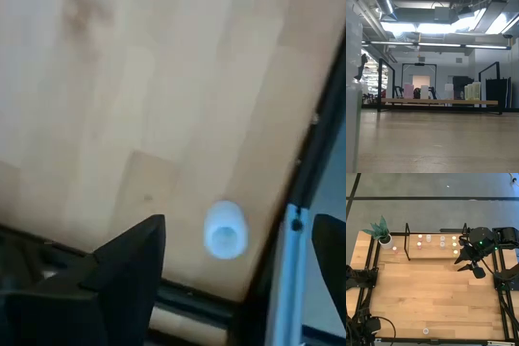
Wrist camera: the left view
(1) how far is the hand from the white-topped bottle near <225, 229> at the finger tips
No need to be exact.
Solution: Looks like 5 in.
